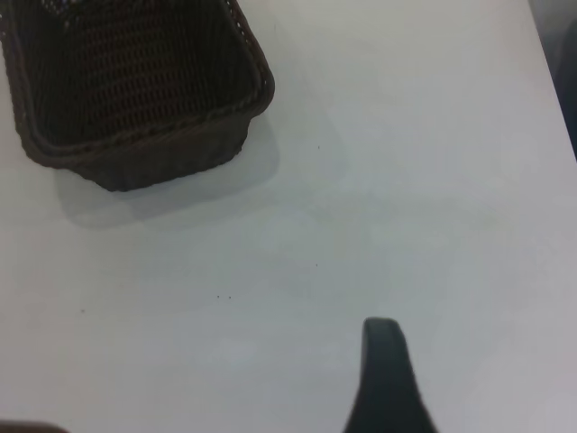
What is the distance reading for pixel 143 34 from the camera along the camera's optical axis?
580 mm

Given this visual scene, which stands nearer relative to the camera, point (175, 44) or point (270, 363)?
point (270, 363)

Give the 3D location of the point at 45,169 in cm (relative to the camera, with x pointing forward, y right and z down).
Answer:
(51.3, -22.1, -4.8)

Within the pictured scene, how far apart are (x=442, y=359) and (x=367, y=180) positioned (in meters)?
0.176

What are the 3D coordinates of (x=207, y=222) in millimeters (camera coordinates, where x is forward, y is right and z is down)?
(491, -68, 1)

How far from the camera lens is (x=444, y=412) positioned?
0.415 metres

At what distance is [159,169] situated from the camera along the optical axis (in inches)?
18.43

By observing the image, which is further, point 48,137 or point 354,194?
point 354,194

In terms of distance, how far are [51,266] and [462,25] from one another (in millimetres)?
509

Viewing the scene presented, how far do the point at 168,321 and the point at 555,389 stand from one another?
12.11 inches

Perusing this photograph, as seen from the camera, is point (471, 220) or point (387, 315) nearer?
point (387, 315)

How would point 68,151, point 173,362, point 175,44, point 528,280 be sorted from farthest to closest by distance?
point 175,44 > point 528,280 > point 173,362 > point 68,151

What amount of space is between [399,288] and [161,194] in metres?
0.229

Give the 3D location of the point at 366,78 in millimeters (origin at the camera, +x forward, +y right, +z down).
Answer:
(588, 88, -152)

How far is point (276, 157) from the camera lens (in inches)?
20.91

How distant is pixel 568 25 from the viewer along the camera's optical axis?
2.202 feet

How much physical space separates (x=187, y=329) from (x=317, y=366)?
0.354ft

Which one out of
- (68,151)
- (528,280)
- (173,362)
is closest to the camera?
(68,151)

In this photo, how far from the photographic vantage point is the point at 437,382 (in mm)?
427

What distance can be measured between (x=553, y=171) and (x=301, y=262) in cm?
26.6

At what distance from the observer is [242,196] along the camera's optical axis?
0.507 m

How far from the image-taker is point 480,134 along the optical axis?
0.555 m

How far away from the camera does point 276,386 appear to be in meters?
0.420
